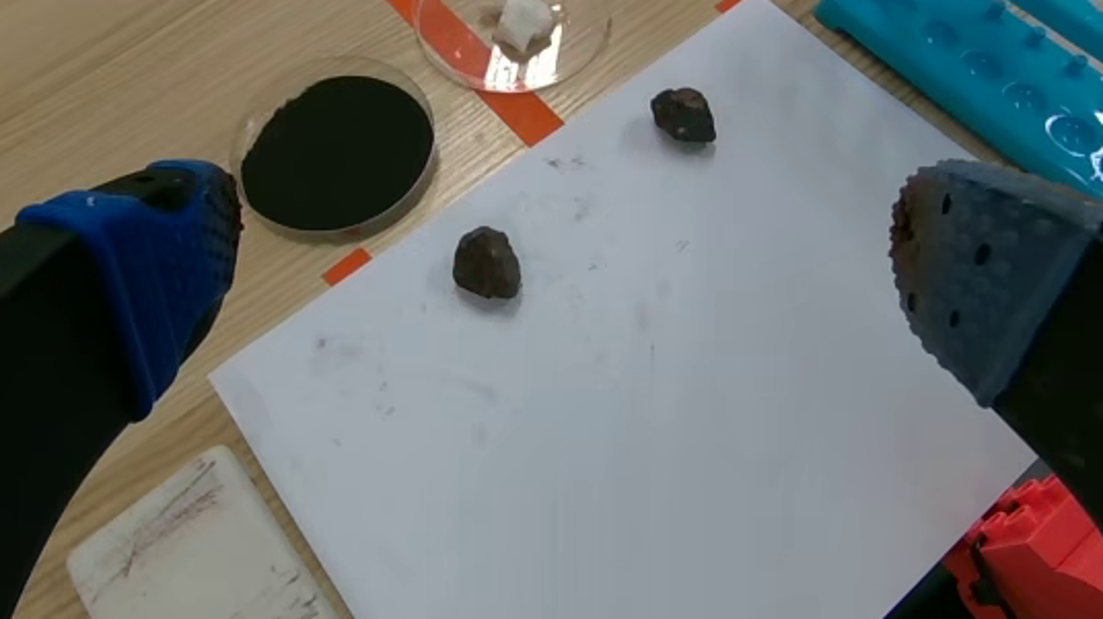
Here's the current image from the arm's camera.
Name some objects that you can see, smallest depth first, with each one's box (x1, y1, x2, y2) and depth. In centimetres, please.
- dark brown rock: [453, 226, 521, 300]; 30.8 cm
- dark brown rock: [650, 88, 716, 144]; 33.6 cm
- clear petri dish: [230, 58, 438, 241]; 35.4 cm

